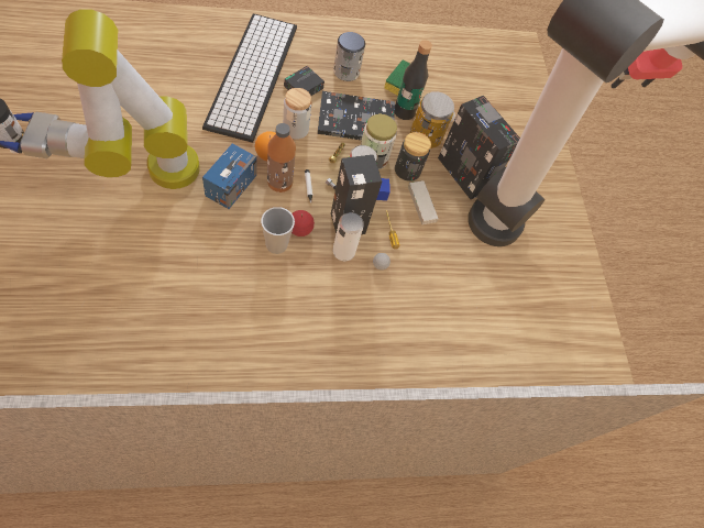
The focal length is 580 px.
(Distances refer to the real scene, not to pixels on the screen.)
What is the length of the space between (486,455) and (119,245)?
3.713ft

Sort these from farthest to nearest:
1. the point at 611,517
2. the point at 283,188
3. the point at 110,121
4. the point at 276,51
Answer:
the point at 611,517 → the point at 276,51 → the point at 283,188 → the point at 110,121

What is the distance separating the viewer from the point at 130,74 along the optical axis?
1.10 metres

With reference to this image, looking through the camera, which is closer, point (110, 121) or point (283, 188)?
point (110, 121)

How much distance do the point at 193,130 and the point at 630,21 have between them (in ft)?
3.37

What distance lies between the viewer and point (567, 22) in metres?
0.81

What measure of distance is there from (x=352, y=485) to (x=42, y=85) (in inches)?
59.31

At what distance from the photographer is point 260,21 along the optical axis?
1.64 meters

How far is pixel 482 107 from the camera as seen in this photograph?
1346 millimetres

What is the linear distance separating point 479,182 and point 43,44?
117.3 centimetres

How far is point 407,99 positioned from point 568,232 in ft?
1.74

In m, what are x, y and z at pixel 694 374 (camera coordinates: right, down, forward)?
(1.369, 0.442, 2.329)

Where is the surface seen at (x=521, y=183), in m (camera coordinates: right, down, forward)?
(0.350, -0.167, 1.201)

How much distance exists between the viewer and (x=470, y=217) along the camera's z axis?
1423 mm

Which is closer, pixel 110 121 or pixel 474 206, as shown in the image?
pixel 110 121

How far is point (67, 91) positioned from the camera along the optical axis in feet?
4.77

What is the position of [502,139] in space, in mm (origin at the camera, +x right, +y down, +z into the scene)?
(337, -281, 1310)

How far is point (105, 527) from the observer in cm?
180.1

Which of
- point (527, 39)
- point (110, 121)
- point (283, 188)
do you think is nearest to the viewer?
point (110, 121)

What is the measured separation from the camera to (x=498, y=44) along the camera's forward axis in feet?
5.76

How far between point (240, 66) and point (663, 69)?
3.312ft

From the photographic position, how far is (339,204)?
1292mm

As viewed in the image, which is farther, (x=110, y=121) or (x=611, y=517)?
(x=611, y=517)
